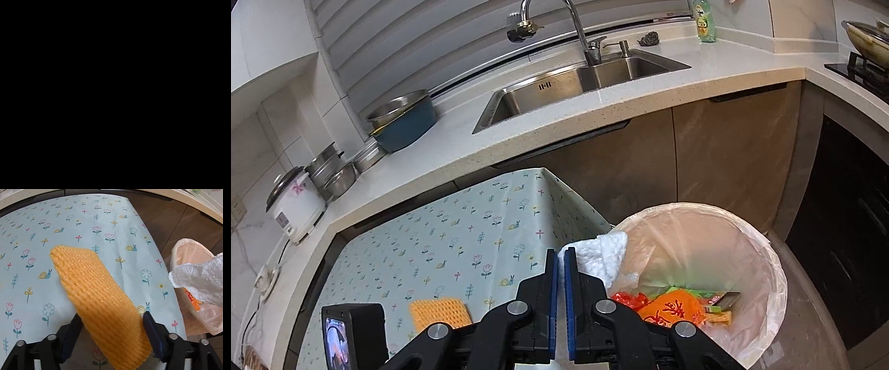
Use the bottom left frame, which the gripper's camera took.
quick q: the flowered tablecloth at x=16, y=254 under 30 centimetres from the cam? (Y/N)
Y
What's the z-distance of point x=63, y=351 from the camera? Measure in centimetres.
6.3 centimetres
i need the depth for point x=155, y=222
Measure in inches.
18.2 inches
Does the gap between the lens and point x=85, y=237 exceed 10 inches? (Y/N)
N
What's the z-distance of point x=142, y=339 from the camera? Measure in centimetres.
10.0 centimetres
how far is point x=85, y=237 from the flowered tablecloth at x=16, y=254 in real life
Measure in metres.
0.135 metres
